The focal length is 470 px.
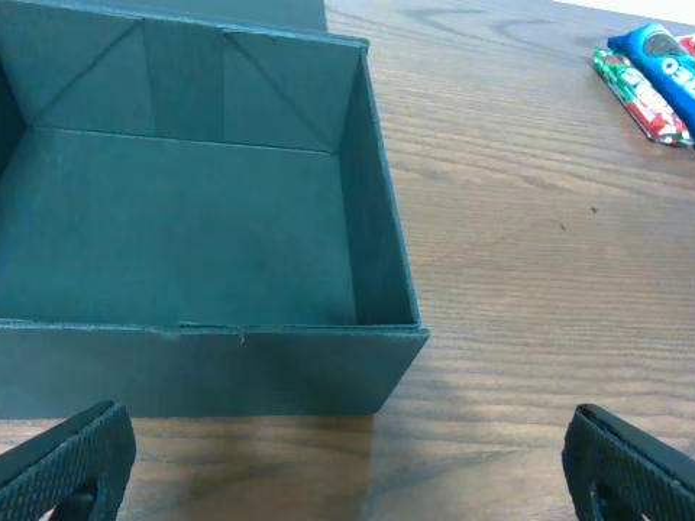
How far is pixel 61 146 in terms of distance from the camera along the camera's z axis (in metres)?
0.27

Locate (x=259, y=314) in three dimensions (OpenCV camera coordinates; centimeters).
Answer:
(-4.4, 2.7, 23.3)

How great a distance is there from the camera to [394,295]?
7.12 inches

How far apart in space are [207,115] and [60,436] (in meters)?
0.24

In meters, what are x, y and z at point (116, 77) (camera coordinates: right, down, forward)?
(-0.128, -0.101, 0.258)

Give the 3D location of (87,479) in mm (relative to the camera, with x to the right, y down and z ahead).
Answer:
(-45, 38, 80)

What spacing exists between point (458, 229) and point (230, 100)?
0.521ft

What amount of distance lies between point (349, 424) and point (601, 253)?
210 mm

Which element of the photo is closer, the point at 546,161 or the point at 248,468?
the point at 248,468

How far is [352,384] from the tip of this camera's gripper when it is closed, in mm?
89

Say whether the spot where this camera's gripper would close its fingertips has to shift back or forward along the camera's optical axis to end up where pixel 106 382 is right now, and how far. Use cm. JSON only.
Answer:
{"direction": "forward", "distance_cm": 7.0}

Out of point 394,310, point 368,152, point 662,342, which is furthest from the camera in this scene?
point 662,342

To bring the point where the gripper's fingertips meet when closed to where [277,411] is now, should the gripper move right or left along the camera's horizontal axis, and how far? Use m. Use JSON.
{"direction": "left", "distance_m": 0.029}

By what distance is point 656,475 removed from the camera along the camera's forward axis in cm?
6.8

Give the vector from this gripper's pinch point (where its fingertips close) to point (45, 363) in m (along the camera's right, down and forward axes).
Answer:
(-0.097, 0.000, 0.056)

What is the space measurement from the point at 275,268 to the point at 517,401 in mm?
140

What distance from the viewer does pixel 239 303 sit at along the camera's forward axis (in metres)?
0.23

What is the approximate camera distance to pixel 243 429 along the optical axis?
0.20 meters

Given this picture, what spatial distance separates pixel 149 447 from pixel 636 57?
1.770 feet

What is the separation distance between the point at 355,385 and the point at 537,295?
0.15 metres

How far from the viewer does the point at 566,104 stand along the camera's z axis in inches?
16.67

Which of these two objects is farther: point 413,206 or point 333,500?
point 413,206

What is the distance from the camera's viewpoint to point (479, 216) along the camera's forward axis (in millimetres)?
310

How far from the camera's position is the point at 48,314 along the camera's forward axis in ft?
0.70

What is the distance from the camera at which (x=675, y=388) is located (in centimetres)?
25.6

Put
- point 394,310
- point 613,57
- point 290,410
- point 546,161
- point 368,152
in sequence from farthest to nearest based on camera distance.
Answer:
point 613,57, point 546,161, point 368,152, point 290,410, point 394,310
